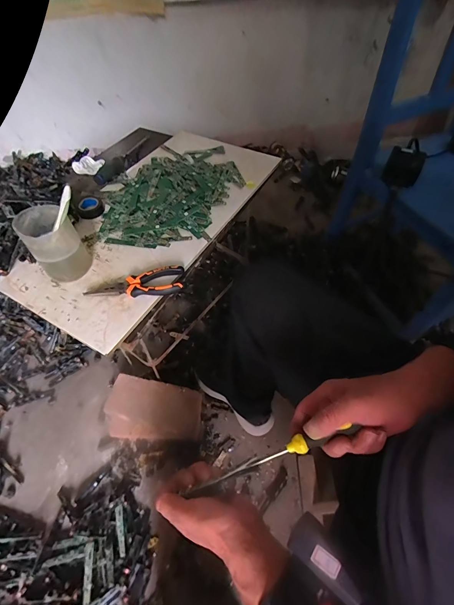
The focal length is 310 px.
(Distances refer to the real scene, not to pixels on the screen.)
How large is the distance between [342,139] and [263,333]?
105.6cm

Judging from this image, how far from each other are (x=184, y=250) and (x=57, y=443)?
0.606 meters

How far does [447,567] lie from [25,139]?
5.380ft

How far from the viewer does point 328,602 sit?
25.6 cm

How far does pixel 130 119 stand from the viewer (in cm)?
121.3

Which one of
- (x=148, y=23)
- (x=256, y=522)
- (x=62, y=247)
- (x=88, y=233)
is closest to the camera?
(x=256, y=522)

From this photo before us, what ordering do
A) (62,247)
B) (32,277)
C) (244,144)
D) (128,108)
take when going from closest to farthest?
1. (62,247)
2. (32,277)
3. (128,108)
4. (244,144)

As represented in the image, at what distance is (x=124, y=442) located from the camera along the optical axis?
2.506 feet

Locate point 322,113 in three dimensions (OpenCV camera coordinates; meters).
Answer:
(0.359, -0.711, 1.148)

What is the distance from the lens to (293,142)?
1.250 m

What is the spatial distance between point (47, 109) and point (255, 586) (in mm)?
1509

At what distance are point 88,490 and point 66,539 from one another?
0.296 ft

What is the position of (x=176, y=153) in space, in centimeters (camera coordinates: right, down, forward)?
(-11.9, -35.2, 72.3)

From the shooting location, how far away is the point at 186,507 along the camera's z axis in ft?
1.016

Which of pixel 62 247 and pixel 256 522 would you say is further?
pixel 62 247

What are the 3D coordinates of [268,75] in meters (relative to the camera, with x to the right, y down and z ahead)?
(0.146, -0.801, 1.079)

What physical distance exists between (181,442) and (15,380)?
1.627 feet

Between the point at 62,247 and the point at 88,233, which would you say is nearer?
the point at 62,247

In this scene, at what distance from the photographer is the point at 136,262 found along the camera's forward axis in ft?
1.745

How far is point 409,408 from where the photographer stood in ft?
0.988

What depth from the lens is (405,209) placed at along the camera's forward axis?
23.82 inches

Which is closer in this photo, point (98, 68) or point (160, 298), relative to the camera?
point (160, 298)

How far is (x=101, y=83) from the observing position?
1.120m
